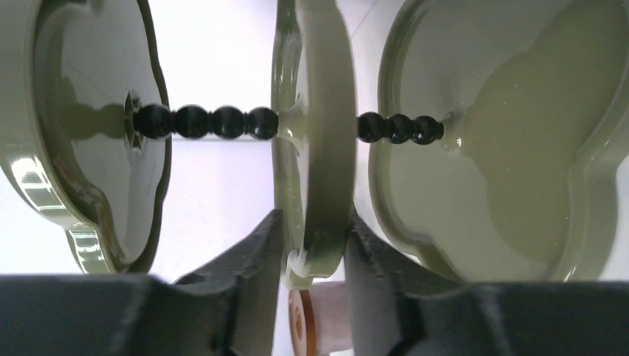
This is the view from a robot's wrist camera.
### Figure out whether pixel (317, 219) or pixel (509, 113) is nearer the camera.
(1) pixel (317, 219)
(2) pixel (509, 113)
1

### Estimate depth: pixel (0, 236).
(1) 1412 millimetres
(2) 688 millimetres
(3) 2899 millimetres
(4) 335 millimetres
2

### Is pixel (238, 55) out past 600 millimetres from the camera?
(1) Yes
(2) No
2

